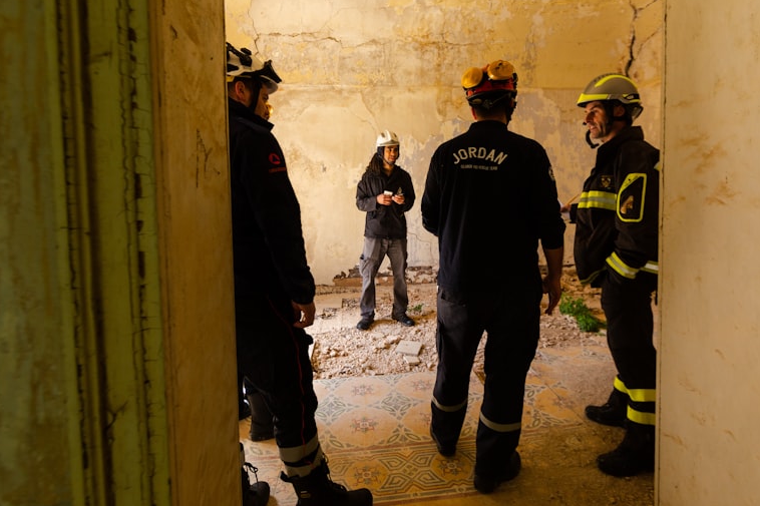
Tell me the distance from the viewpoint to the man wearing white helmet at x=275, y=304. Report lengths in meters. 1.88
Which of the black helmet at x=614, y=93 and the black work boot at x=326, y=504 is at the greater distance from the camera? black helmet
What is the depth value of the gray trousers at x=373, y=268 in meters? 4.23
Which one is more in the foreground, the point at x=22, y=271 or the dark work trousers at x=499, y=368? point at x=22, y=271
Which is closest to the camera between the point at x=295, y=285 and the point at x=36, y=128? point at x=36, y=128
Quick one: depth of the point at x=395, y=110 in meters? 5.14
